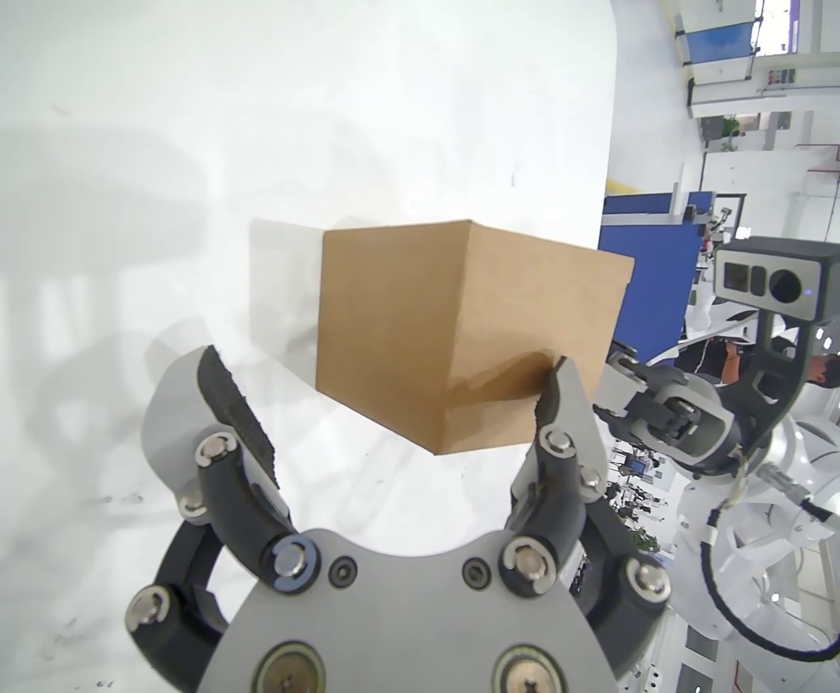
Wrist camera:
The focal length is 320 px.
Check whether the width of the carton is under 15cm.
yes
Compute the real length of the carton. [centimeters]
13.6cm
